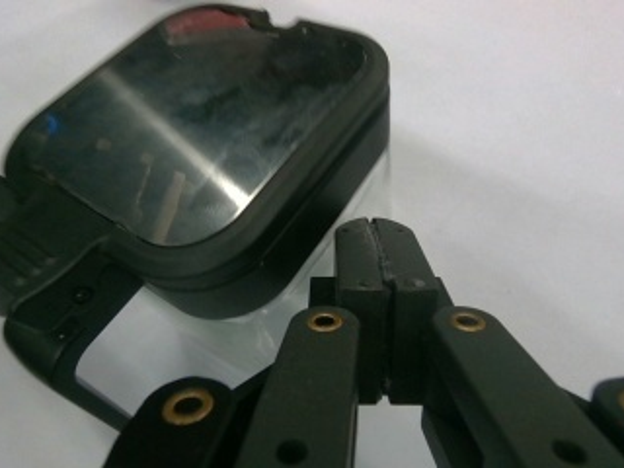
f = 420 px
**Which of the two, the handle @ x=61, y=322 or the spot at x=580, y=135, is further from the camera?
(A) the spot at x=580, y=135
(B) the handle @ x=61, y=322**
A

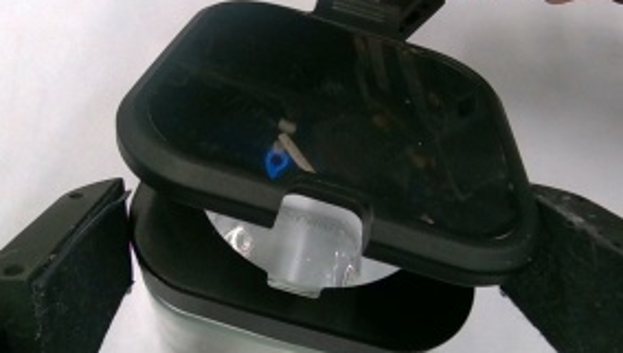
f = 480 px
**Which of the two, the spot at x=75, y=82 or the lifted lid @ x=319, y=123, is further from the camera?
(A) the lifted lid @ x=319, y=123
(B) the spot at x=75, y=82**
B

